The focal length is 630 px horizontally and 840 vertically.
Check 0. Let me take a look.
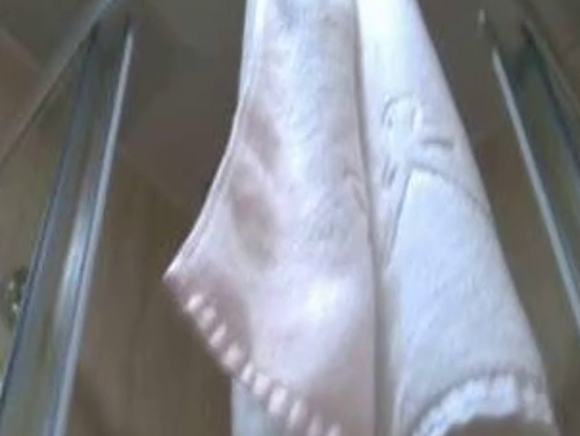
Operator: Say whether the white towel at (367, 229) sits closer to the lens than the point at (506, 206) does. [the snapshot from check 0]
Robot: Yes
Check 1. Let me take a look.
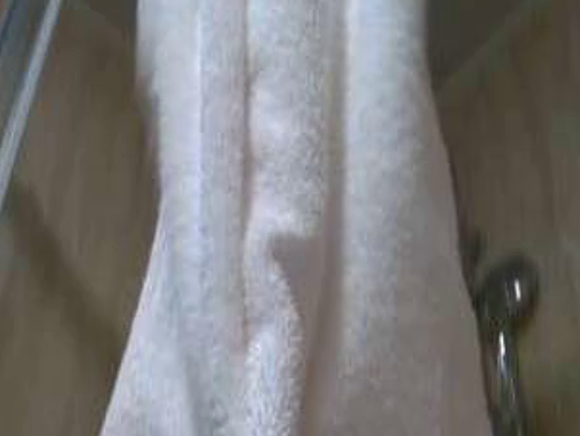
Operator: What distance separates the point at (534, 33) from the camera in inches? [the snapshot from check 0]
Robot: 39.1 inches
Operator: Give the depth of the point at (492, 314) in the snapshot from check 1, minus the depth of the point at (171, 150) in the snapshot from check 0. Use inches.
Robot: -17.2 inches
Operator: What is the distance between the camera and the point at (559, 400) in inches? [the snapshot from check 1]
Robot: 38.7 inches
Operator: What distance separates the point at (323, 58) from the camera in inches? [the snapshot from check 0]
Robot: 18.9 inches
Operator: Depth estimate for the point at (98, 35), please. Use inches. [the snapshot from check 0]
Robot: 38.0 inches
